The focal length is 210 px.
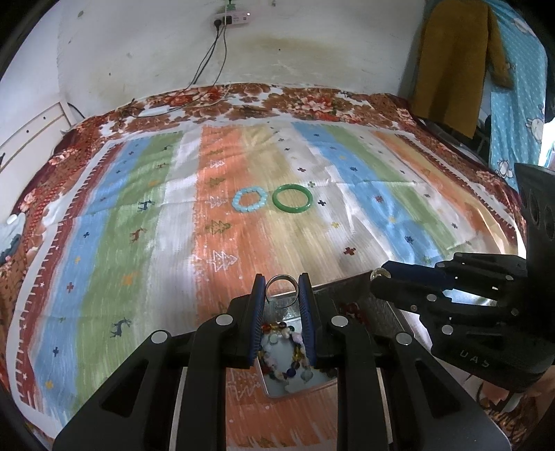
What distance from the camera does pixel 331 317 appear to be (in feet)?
0.265

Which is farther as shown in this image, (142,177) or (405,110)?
(405,110)

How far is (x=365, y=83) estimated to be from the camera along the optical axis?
0.986 meters

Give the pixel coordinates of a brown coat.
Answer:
(454, 59)

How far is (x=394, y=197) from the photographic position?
43.9 centimetres

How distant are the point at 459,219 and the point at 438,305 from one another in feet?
1.655

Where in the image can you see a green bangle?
(292,202)

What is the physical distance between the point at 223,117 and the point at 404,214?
2.271 feet

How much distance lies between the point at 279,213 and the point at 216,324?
0.973ft

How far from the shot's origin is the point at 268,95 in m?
0.836

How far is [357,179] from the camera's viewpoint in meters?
0.462

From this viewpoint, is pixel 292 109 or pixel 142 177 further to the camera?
pixel 292 109

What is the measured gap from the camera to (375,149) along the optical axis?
2.077 feet

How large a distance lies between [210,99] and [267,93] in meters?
0.264

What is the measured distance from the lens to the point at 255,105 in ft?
2.587

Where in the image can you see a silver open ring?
(281,277)

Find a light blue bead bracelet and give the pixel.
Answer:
(250, 203)

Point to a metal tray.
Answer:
(298, 389)

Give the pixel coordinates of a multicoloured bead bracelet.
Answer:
(288, 357)

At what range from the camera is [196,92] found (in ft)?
2.627

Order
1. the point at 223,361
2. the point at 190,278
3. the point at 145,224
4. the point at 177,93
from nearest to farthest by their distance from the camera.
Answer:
1. the point at 223,361
2. the point at 190,278
3. the point at 145,224
4. the point at 177,93

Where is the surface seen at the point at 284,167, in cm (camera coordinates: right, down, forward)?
(0.6, -14.1, 47.0)

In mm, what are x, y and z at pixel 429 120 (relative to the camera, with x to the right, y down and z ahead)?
(872, -639, 905)
